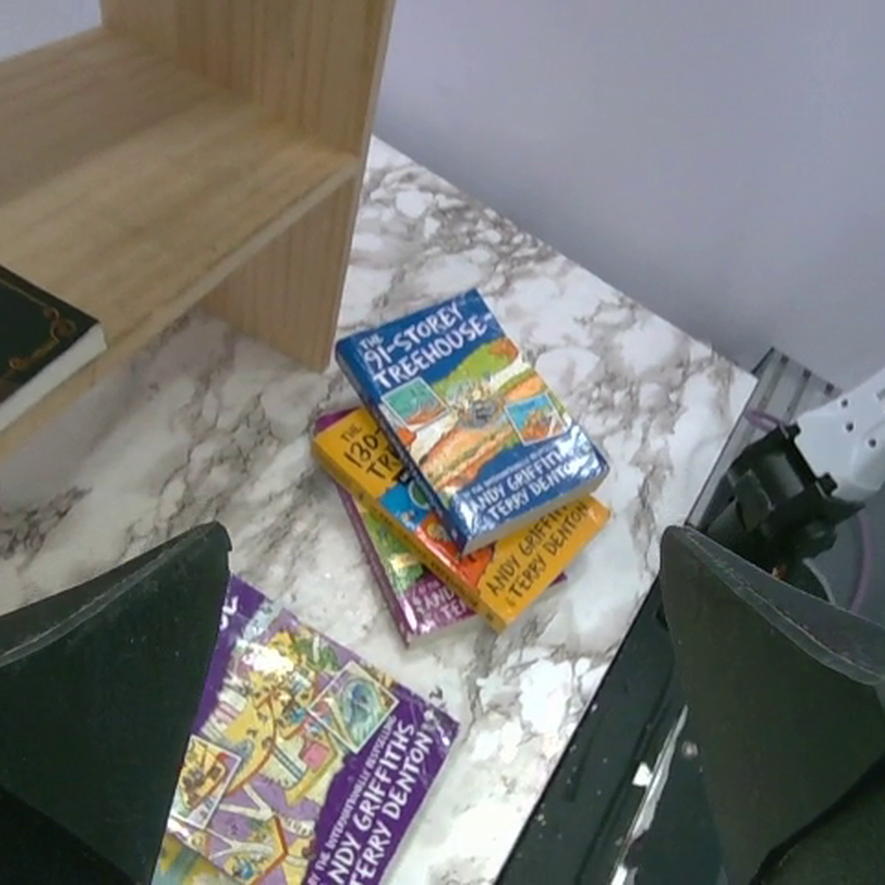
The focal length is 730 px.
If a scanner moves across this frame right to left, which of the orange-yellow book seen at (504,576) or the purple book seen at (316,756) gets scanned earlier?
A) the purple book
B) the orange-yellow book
B
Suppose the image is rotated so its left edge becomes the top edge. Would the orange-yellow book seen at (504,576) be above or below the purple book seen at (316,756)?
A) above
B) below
B
